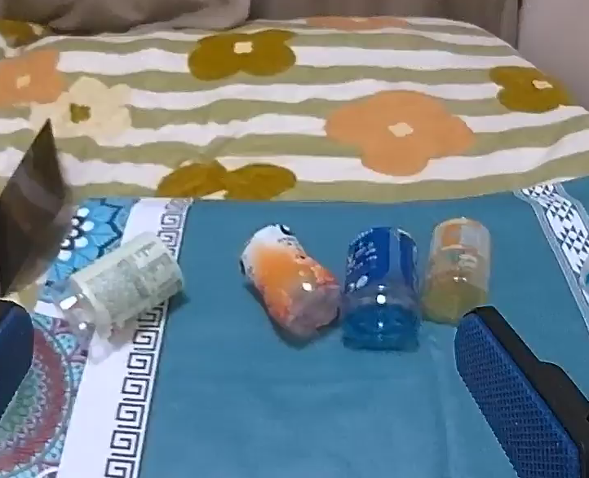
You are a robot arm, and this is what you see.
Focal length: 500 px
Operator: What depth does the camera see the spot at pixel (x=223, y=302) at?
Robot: The distance from the camera to the spot at pixel (x=223, y=302) is 45.4 centimetres.
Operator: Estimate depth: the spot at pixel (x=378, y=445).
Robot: Looking through the camera, the spot at pixel (x=378, y=445) is about 35.8 centimetres away.
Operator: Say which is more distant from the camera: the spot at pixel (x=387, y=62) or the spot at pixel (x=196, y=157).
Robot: Between the spot at pixel (x=196, y=157) and the spot at pixel (x=387, y=62), the one that lies farther from the camera is the spot at pixel (x=387, y=62).
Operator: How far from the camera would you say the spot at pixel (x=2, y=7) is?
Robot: The estimated depth of the spot at pixel (x=2, y=7) from the camera is 127.8 centimetres.
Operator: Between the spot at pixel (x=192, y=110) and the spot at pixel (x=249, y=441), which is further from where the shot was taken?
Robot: Of the spot at pixel (x=249, y=441) and the spot at pixel (x=192, y=110), the more remote from the camera is the spot at pixel (x=192, y=110).
